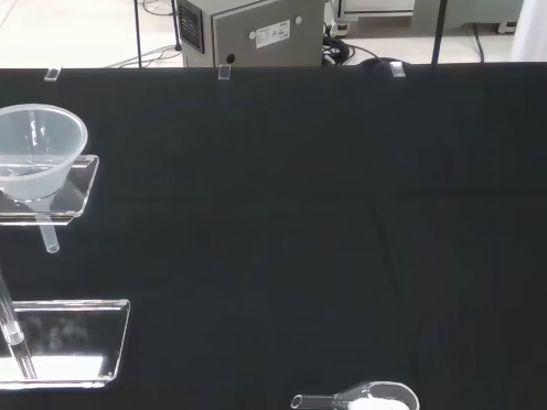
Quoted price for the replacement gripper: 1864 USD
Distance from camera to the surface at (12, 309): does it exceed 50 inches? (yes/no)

no

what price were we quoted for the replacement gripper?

The quoted price is 1864 USD.

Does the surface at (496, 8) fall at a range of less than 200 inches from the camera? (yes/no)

yes

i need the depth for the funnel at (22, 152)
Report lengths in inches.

Estimated at 20.4 inches.

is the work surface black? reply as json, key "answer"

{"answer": "yes"}

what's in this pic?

A black-covered work surface with a translucent funnel in a clear holder on the left, a glass vessel at the bottom edge, and a grey metal box with cables in the background.

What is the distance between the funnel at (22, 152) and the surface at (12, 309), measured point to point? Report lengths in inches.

approx 6.6 inches

